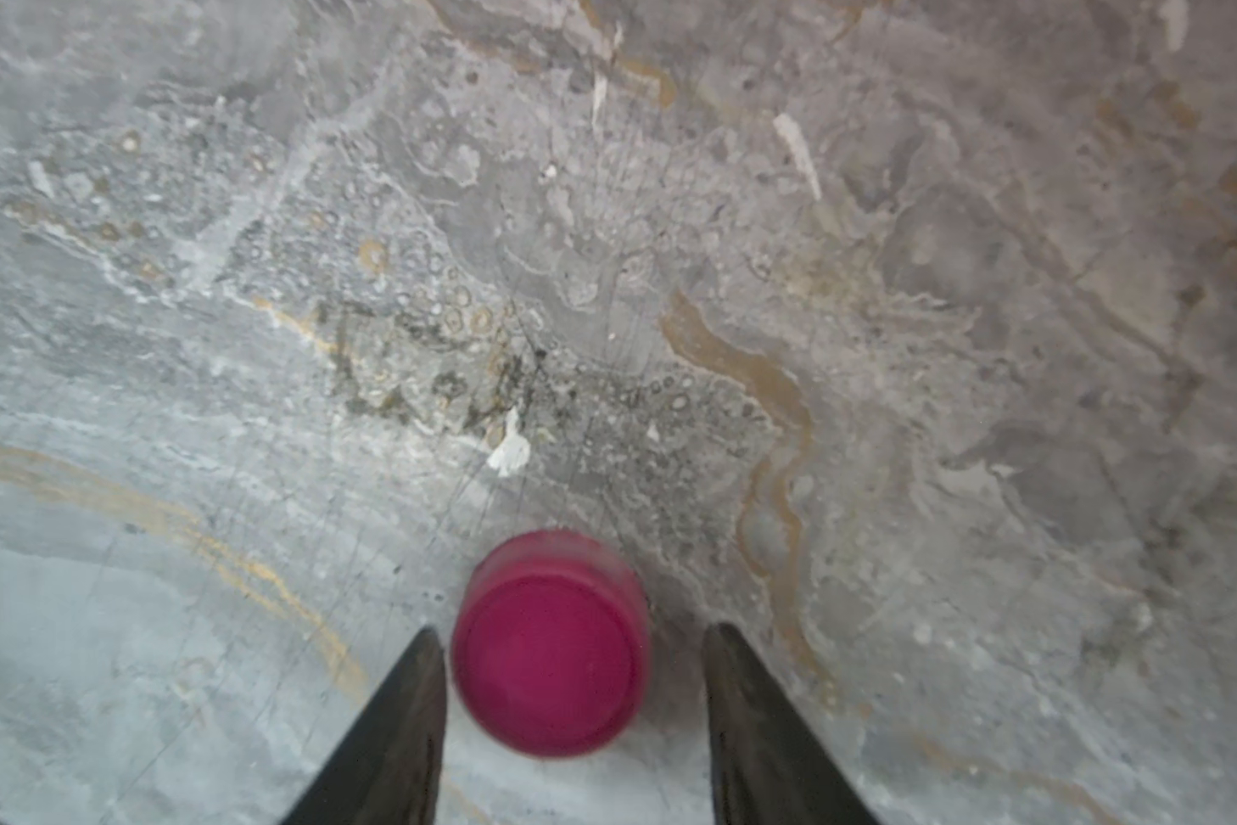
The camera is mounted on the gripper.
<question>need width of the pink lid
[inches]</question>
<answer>about 1.2 in</answer>
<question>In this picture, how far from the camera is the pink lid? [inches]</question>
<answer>about 3.3 in</answer>
